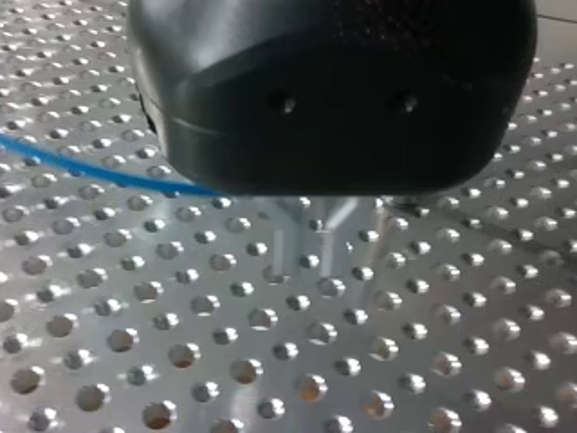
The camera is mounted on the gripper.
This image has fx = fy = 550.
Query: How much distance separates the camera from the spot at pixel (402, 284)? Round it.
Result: 20 cm
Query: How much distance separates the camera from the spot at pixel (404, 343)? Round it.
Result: 18 cm
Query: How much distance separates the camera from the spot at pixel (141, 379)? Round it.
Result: 16 cm
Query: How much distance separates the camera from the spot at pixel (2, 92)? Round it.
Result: 26 cm
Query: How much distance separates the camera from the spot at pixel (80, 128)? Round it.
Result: 25 cm
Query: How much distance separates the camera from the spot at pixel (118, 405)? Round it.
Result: 15 cm
